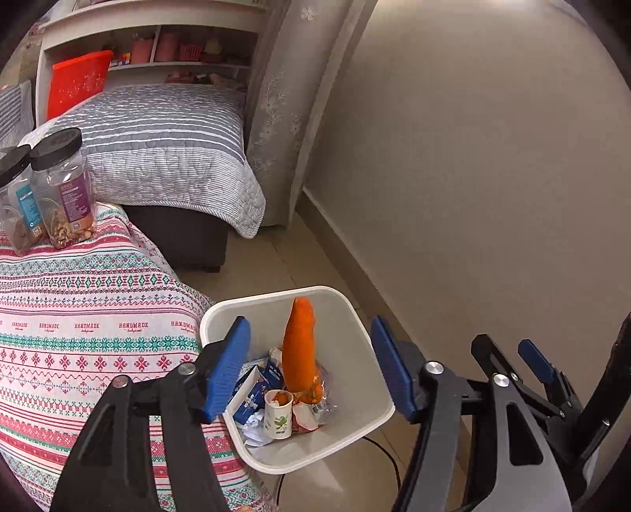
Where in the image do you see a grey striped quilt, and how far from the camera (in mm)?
[166,142], 324 mm

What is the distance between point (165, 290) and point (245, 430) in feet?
0.994

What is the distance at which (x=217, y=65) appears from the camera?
790 millimetres

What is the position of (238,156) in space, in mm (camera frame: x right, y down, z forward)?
(-133, -190, 403)

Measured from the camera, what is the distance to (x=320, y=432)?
14.51 inches

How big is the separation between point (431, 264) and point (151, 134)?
65.3 cm

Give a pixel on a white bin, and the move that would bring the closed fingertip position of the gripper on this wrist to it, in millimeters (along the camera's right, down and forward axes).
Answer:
(276, 299), offset (-48, 21, 207)

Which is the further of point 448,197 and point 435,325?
point 435,325

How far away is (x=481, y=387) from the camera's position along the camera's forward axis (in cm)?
6.8

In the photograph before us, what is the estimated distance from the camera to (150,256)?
375 mm

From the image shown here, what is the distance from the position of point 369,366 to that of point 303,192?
70.5 cm

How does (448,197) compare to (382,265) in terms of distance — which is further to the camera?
(382,265)

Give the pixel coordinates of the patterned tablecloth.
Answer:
(79,315)

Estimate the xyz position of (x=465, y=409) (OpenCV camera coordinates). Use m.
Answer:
(0.058, 0.056, 0.064)

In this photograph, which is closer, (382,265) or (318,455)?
(318,455)

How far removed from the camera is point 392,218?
24.17 inches

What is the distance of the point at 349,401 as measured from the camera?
0.370 metres

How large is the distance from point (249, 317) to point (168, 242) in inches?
11.29

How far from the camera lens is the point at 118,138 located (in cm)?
28.2

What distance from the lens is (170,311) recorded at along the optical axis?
0.863ft

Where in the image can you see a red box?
[79,83]

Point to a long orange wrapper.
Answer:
(300,351)
